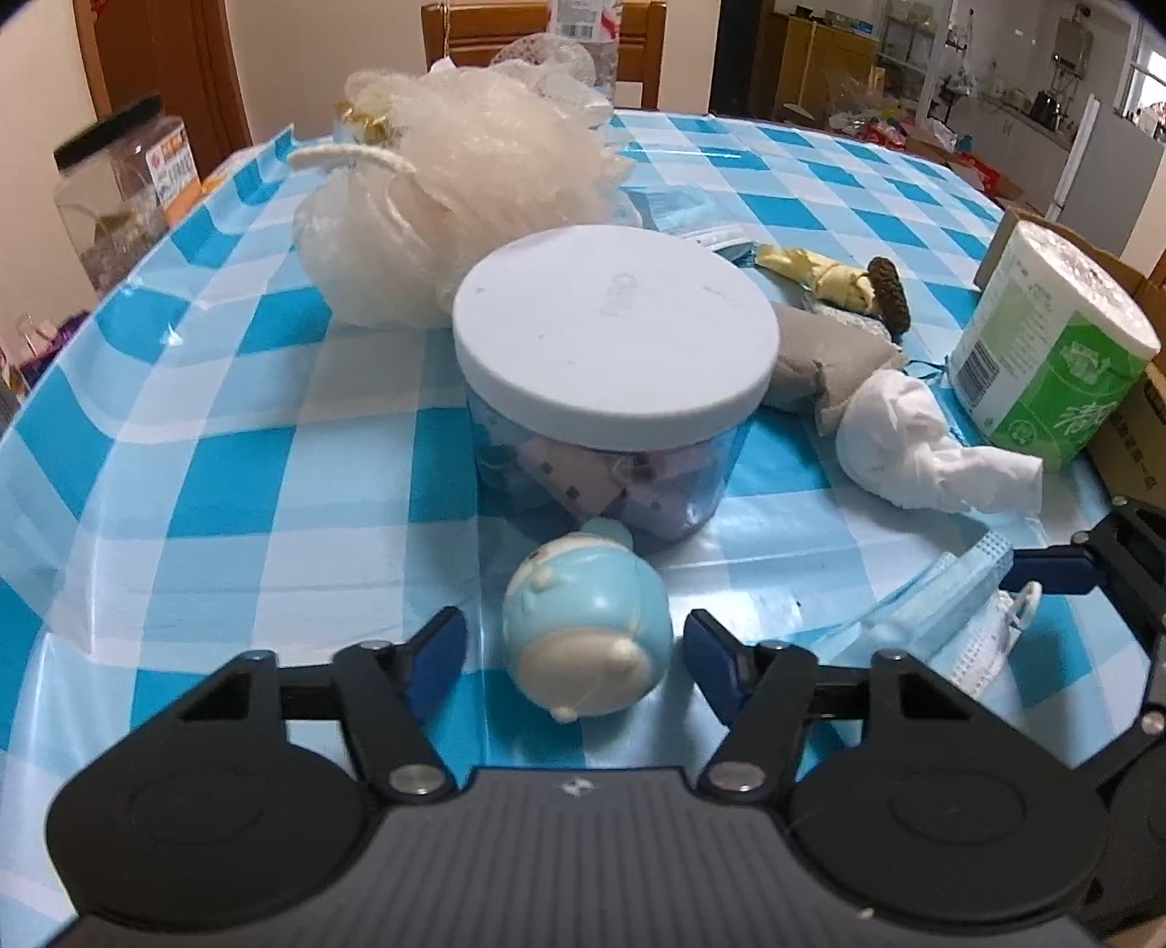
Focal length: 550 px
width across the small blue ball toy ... 4.5 cm
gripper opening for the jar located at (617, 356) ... 8.2 cm
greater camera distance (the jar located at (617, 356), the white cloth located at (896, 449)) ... The white cloth
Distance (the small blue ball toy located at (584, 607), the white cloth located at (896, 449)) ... 13.9 cm
